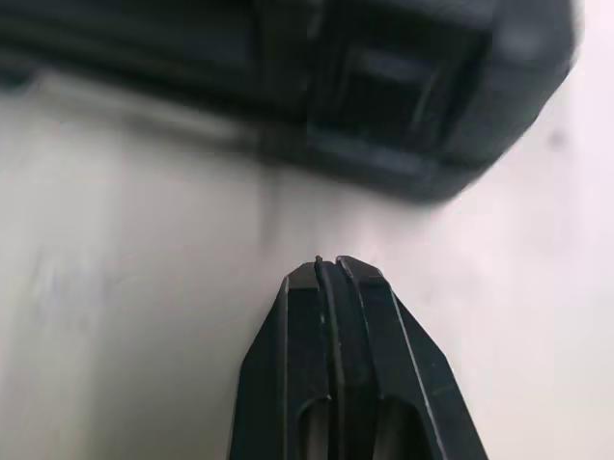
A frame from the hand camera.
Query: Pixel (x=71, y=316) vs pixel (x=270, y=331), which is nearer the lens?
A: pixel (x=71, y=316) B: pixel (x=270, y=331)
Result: B
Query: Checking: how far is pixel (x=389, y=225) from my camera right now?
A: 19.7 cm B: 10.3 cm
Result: B
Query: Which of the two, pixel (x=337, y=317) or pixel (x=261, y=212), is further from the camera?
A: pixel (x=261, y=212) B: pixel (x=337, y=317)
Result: A
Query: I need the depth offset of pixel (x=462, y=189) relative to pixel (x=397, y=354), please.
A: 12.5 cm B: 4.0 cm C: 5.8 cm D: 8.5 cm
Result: B
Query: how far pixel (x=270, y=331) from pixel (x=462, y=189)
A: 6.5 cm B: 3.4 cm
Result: A
